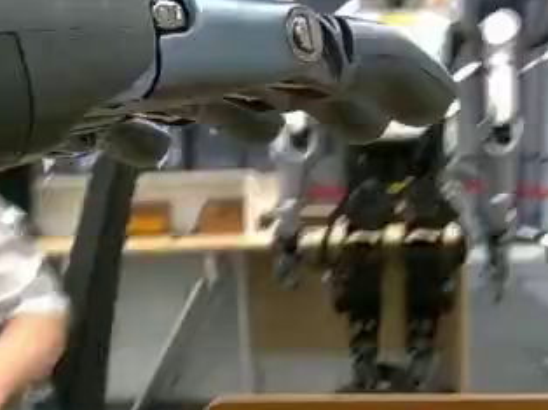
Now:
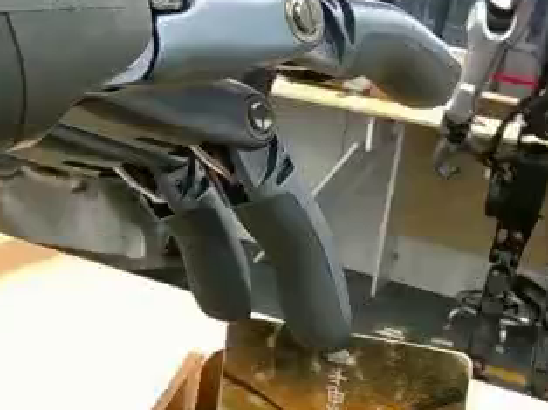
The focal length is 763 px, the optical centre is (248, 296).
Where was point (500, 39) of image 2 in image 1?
[303, 158]
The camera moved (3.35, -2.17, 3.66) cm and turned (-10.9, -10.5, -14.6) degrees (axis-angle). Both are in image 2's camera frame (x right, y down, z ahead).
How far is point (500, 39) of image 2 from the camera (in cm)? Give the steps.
In image 1: (303, 158)
Lens distortion: small
With the camera's turn undone = (303, 158) rotated by (10.9, 10.5, 14.6) degrees = (509, 33)
Disparity in x = 509 − 500 = 9 px, too small to triangulate
Depth ≈ 171.9 cm
